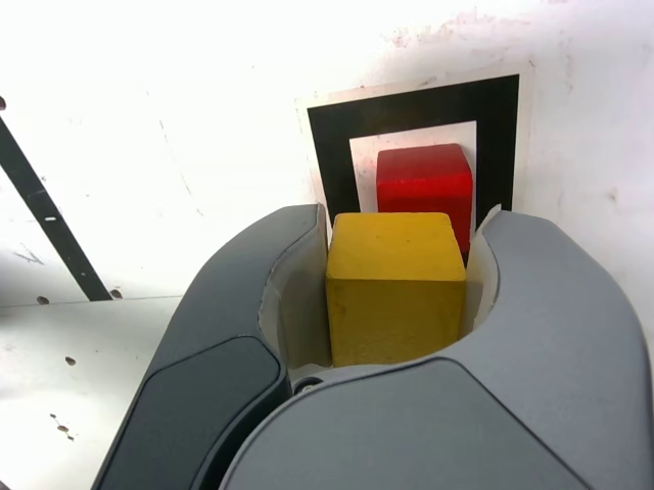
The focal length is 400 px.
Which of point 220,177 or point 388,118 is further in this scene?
point 220,177

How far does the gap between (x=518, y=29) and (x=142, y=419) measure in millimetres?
191

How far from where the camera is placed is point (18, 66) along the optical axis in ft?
0.66

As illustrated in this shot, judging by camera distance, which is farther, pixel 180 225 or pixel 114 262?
pixel 114 262

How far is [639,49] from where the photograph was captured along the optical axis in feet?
0.54

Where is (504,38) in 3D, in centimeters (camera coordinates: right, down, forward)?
(7.6, -8.8, 16.8)

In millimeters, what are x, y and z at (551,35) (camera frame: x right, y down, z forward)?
(95, -88, 165)

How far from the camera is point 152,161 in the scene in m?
0.22

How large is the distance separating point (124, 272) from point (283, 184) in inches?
5.28

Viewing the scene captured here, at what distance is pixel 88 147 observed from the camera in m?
0.22

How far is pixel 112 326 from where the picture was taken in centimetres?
30.1

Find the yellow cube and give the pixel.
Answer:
(395,290)

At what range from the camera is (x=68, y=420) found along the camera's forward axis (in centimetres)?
38.6

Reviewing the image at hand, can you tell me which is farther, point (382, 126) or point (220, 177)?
point (220, 177)

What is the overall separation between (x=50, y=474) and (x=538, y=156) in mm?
589

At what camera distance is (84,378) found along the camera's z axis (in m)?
0.34

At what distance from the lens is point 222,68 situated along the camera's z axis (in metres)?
0.19

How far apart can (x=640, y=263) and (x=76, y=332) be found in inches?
15.10
